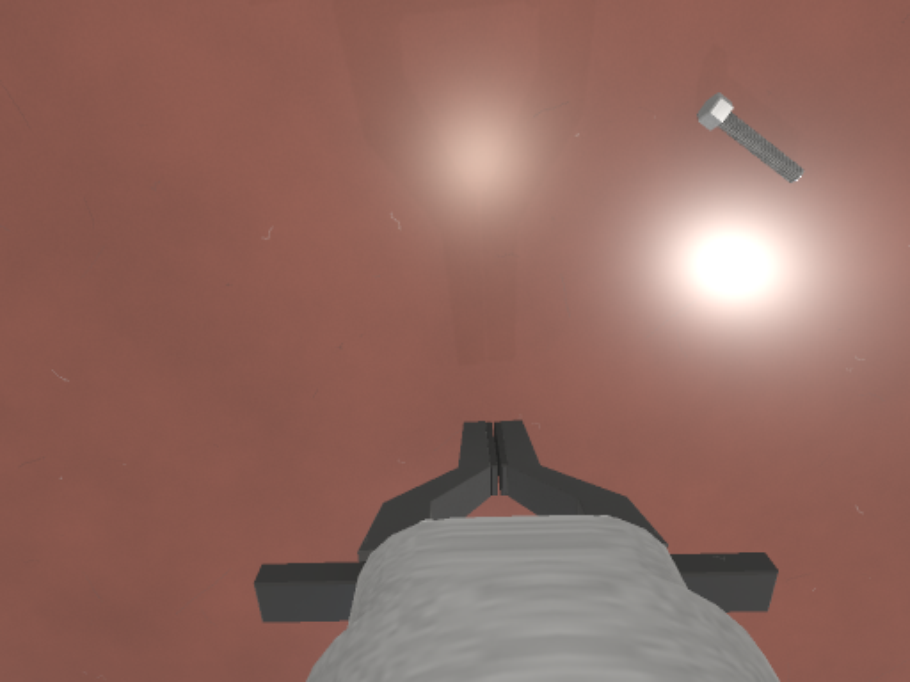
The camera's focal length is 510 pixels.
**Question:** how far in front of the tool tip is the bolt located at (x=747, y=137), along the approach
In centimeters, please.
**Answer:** 1.5 centimeters.

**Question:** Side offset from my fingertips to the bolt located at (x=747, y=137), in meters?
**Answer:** From here, 0.071 meters to the right.

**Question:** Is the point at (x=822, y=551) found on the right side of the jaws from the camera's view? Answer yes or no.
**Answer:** Yes.

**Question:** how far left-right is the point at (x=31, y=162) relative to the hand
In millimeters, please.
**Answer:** Looks like 132 millimeters to the left.

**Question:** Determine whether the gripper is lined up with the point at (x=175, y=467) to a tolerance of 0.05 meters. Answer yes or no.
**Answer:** No.

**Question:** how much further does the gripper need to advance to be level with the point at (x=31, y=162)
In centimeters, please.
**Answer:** Around 1.2 centimeters to go.

